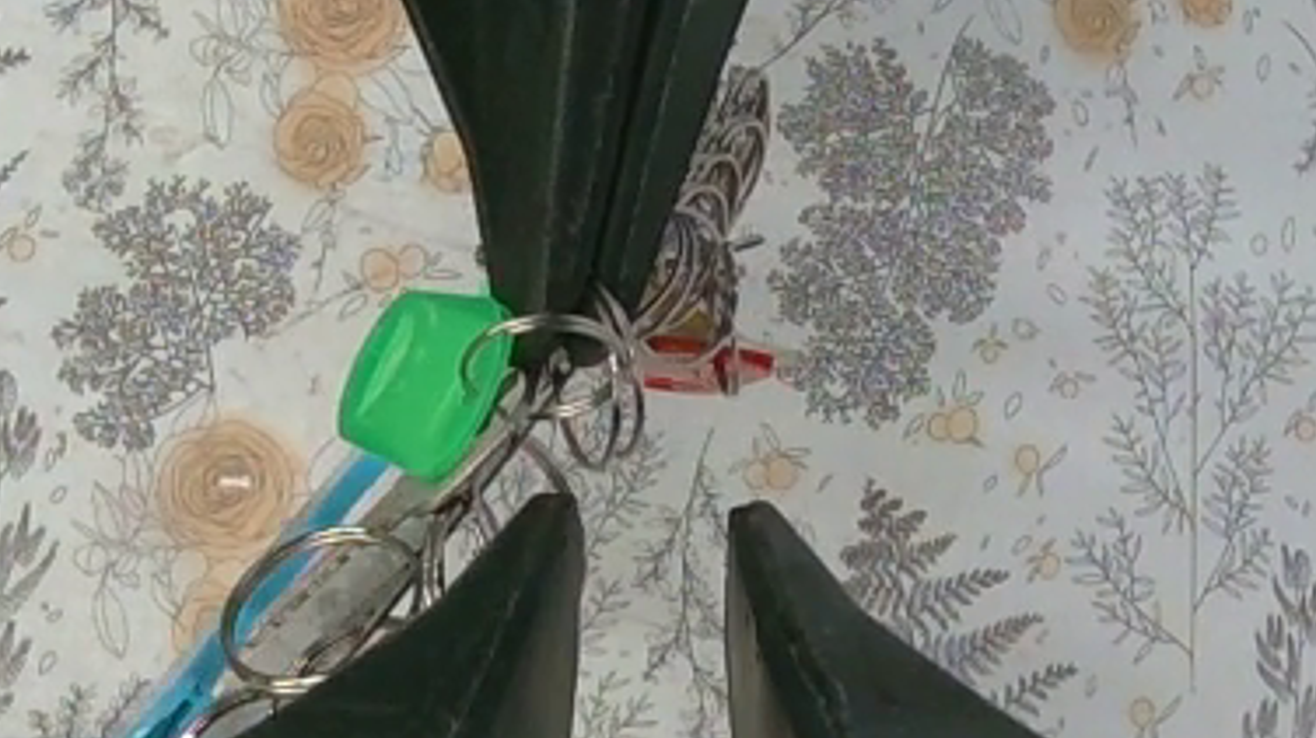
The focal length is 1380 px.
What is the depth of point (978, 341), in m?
0.432
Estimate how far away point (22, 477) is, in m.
0.390
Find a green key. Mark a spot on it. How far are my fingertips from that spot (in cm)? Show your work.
Where the fingertips would meet: at (650, 537), depth ≈ 14.9 cm
Green key: at (414, 400), depth ≈ 15.7 cm
Ahead = object depth - fingertip depth = 15.7 - 14.9 = 0.8 cm
Right of the fingertips ≈ -2.7 cm
Down from the fingertips ≈ -1.5 cm
Distance = √(ahead² + right² + down²) = √(0.8² + (-2.7)² + (-1.5)²) = 3.2 cm
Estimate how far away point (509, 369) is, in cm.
15.5
